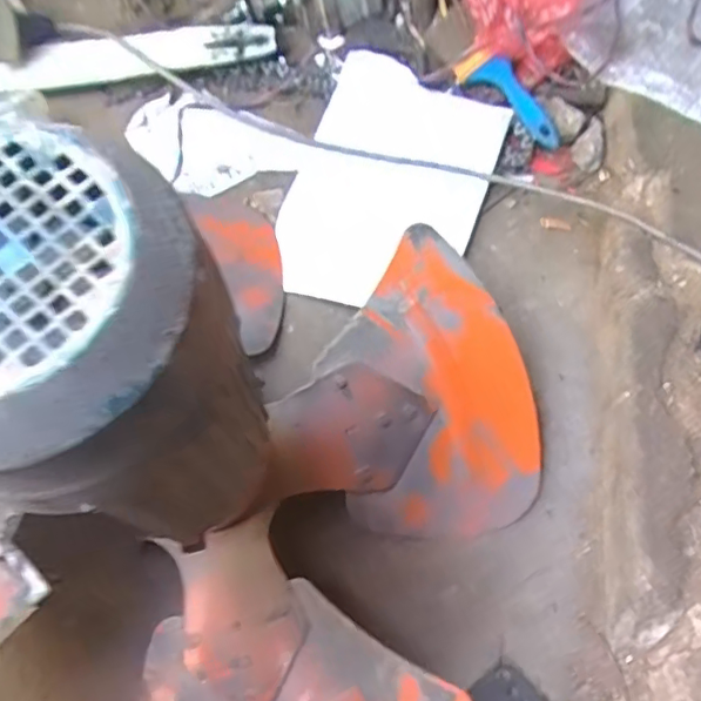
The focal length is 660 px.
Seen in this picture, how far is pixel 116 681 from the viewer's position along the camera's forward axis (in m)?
0.545

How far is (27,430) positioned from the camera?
24.3cm

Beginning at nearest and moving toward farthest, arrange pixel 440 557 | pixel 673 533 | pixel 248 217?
pixel 673 533 → pixel 440 557 → pixel 248 217

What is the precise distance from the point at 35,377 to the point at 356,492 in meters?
0.374

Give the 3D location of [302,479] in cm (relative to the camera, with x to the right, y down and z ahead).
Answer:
(-4.2, 11.4, 56.9)

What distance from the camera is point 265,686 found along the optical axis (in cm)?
49.2

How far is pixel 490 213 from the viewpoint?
69.6 cm

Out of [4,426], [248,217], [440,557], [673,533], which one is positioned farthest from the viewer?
[248,217]

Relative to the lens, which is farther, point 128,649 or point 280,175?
point 280,175

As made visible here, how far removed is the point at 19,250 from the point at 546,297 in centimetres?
51.1

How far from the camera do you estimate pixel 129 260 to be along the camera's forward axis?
0.261m

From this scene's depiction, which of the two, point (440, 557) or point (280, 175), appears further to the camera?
point (280, 175)

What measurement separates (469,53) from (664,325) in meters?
0.353

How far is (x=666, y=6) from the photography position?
0.679 metres

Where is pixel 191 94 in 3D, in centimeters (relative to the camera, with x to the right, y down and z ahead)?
(-17.4, -28.0, 78.1)

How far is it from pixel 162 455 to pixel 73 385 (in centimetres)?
7.0

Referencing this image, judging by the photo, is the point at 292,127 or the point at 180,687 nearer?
the point at 180,687

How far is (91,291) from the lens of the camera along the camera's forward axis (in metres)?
0.259

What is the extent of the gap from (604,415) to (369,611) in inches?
10.85

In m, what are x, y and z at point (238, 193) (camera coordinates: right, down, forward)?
(-0.118, -0.165, 0.738)

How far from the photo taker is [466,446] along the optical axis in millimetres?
579

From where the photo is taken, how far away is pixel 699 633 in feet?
1.591

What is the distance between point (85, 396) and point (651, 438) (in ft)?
1.464
